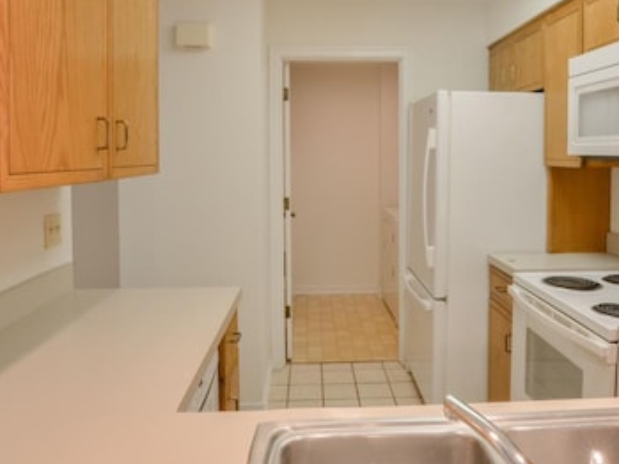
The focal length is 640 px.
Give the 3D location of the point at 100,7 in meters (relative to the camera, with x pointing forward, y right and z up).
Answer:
(1.78, -0.56, 0.61)

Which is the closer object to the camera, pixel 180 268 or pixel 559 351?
pixel 559 351

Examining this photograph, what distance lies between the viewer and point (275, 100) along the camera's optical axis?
390cm

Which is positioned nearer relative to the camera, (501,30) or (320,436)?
(320,436)

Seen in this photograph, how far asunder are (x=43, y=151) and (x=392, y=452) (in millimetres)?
942

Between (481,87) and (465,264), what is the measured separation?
140 cm

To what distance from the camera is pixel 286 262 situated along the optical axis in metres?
4.14

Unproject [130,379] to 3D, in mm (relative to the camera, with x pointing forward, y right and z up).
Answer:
(1499, -380, -318)

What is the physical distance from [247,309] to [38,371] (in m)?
1.92

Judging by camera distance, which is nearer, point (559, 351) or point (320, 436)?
point (320, 436)

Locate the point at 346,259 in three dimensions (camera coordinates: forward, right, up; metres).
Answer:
(6.21, 0.37, -0.26)

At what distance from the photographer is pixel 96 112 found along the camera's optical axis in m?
1.77

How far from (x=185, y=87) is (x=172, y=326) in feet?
5.81

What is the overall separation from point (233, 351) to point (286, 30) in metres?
2.26

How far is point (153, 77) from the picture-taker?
7.82ft

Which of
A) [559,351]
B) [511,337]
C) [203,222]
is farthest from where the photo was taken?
[203,222]

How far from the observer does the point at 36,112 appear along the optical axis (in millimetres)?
1384

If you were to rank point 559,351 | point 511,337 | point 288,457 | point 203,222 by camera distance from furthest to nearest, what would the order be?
point 203,222 → point 511,337 → point 559,351 → point 288,457

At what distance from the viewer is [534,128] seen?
2.94m

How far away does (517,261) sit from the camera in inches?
110

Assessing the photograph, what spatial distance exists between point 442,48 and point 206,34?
1467mm

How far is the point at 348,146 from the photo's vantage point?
6.07 meters

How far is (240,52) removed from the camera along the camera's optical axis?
3.33 meters
